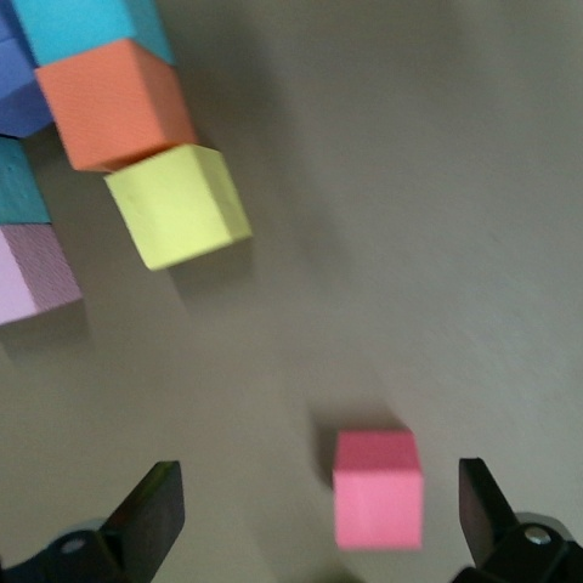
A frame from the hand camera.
If a sideways scanning beam hits the light blue block located at [0, 193] after the yellow cube located at [177, 199], is it travelling toward the left or right?
left
Suppose a robot labels objects in order along a horizontal pass, and the light blue block located at [0, 193] gets a later label than the orange cube located at [115, 102]. Did it start at the left or right?
right
Which side of the gripper, from the camera's view, would an incorrect description put the purple block located at [16, 273] on, left or right?
right
With y measured downward from the top of the image, whose center has the lower y number, the light blue block located at [0, 193] or the orange cube located at [115, 102]?
the orange cube
If a pan meant to centre the orange cube located at [115, 102] went the wrong way, which edge of the view would the orange cube located at [115, 102] drift toward, right or left?
left
If this photo were flipped horizontally, would the yellow cube located at [177, 199] appear on the right or left side of the gripper?
right
